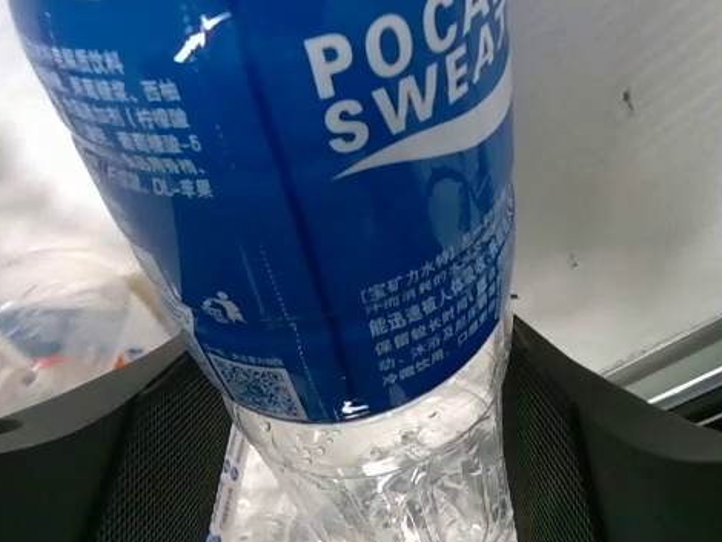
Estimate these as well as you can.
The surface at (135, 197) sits 77 millimetres from the camera.
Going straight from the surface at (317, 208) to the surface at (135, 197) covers 24 millimetres.
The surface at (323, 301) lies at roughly 82 millimetres from the camera.
